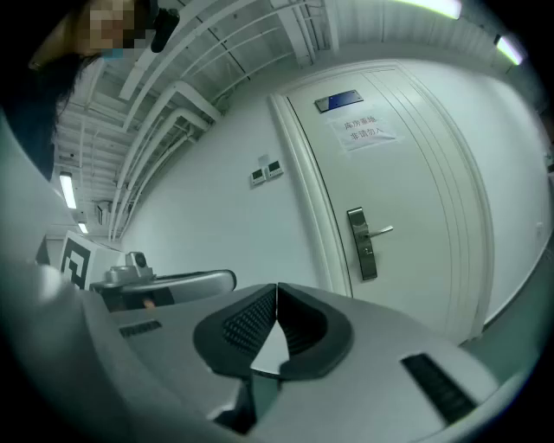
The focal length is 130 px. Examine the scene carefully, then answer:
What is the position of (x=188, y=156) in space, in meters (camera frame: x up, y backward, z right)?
(0.651, -1.107, -0.905)

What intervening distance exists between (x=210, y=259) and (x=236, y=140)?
2.932 feet

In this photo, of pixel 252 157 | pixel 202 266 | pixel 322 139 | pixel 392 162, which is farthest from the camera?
pixel 202 266

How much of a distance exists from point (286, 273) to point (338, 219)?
15.10 inches

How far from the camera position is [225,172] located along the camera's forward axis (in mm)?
866

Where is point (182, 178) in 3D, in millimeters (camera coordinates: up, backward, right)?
(413, -1111, -949)

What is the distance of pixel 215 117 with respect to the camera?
919 mm

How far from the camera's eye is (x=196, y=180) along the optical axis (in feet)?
3.305

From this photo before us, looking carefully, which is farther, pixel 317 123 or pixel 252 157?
pixel 252 157

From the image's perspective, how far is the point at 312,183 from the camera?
62.0cm

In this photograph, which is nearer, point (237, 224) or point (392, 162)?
point (392, 162)

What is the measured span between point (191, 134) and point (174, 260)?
125.8cm

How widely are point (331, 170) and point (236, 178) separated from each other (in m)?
0.583

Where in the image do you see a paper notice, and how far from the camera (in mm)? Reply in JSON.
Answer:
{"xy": [365, 131], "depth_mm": 526}

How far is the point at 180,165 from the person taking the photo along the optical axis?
45.49 inches

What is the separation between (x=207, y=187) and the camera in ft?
3.068

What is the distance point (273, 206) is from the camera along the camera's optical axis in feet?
2.328

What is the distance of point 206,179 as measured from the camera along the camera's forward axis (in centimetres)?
94.6
